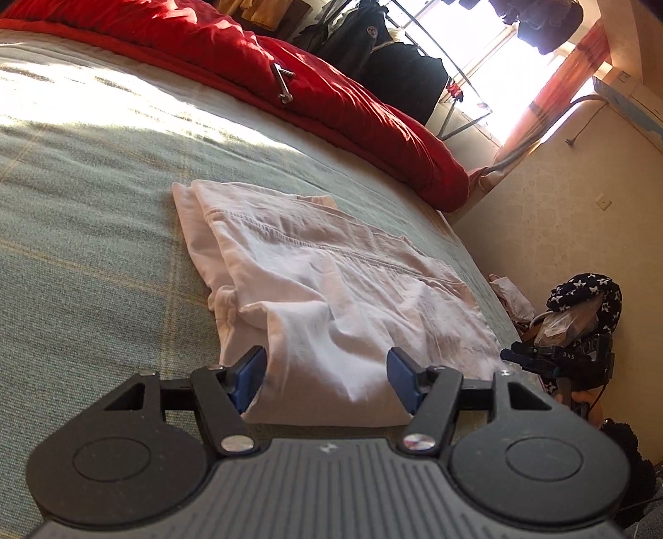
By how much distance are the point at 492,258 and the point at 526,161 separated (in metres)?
0.736

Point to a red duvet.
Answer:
(332, 95)

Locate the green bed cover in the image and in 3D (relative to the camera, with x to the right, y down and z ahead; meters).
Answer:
(83, 216), at (-0.164, -0.043, 0.156)

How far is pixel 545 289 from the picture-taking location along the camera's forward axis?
148.9 cm

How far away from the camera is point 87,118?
0.209 metres

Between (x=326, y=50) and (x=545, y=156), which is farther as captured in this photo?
(x=545, y=156)

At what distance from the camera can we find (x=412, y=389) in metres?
0.103

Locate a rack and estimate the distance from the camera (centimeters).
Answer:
(447, 116), 225.2 centimeters

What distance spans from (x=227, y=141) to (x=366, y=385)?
34.8cm

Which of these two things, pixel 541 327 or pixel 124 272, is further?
pixel 541 327

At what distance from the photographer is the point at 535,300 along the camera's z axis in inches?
59.97

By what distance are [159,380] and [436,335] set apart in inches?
11.63

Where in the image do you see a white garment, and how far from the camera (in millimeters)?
(332, 282), 247 millimeters

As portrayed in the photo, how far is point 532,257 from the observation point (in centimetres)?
158.9

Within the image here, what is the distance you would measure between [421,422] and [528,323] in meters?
1.552

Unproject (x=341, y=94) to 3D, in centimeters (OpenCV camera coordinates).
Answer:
(3.2, -43.3, 62.9)

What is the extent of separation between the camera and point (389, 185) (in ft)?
2.438

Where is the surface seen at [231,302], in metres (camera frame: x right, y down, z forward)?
(-0.055, 0.013, 0.171)

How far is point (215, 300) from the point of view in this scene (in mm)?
178

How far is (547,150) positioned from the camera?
154.8 cm

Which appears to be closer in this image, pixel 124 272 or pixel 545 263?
pixel 124 272
